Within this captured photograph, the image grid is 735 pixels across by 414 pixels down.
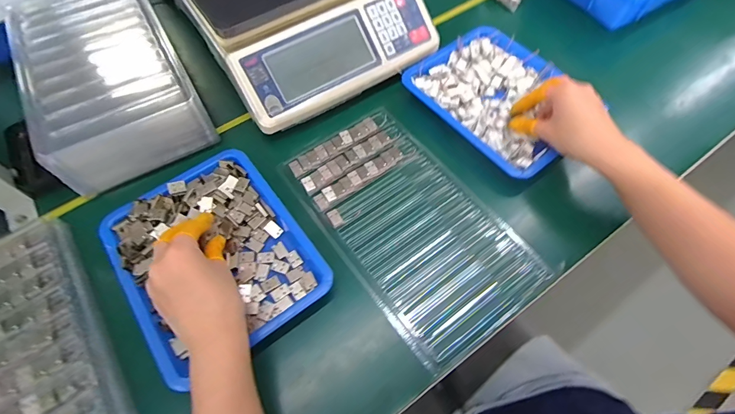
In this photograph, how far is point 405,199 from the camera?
1.488ft

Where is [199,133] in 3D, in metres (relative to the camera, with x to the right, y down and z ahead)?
(-0.207, -0.090, 0.469)

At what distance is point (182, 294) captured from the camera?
30.3 cm

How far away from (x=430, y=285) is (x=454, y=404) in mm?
269

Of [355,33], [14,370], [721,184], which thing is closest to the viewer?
[14,370]

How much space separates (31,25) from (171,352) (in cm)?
48.0

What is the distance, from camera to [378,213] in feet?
1.46

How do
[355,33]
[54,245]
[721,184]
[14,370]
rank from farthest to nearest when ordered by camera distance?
[721,184] → [355,33] → [54,245] → [14,370]

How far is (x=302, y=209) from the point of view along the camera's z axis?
1.451ft

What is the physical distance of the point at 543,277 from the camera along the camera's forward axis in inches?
15.82

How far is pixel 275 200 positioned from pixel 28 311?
9.96 inches

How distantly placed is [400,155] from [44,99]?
0.41 m

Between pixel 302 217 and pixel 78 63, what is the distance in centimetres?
33.6

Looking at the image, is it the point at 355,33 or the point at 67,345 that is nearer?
the point at 67,345

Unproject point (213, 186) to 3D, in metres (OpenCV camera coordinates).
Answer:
(-0.174, -0.023, 0.433)

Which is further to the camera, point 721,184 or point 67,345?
point 721,184

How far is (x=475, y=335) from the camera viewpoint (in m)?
0.38

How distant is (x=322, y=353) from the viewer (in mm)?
374

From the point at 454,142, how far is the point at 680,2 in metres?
0.49

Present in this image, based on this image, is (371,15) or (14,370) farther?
(371,15)

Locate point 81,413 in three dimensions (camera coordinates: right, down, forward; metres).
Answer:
(-0.246, 0.178, 0.329)

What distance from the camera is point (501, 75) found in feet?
1.72

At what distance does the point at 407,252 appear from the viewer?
0.42 meters
